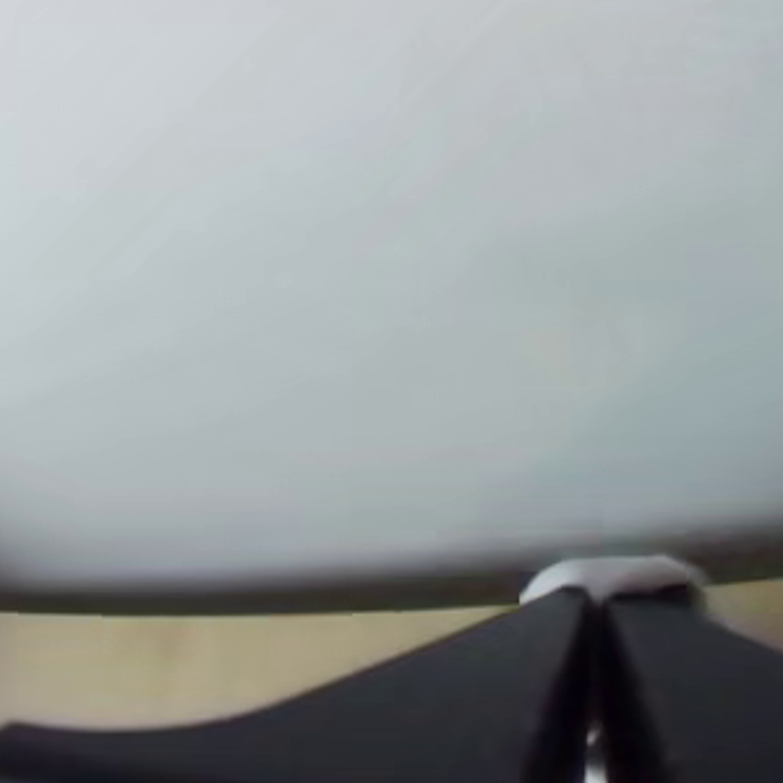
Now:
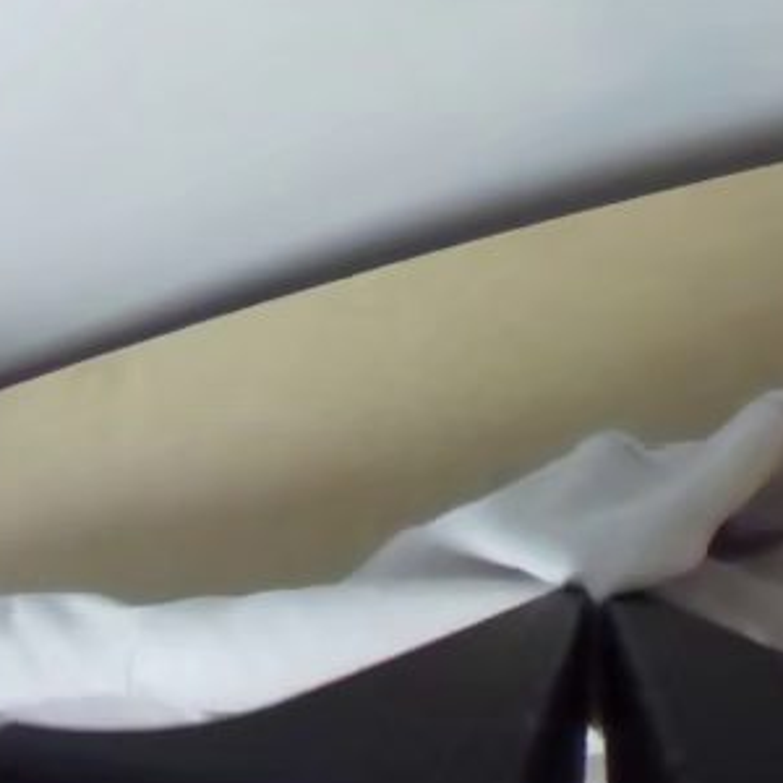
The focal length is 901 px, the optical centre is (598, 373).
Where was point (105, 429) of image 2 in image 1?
[150, 698]
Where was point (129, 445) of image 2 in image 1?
[172, 723]
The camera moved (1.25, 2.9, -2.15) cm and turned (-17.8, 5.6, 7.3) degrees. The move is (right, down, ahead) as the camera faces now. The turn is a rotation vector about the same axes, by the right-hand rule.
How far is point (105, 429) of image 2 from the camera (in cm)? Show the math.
In image 1: (150, 698)
Lens distortion: too large to triangulate
Estimated depth: about 31.9 cm
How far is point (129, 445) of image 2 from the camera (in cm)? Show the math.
In image 1: (172, 723)
Lens distortion: too large to triangulate
Estimated depth: about 31.0 cm
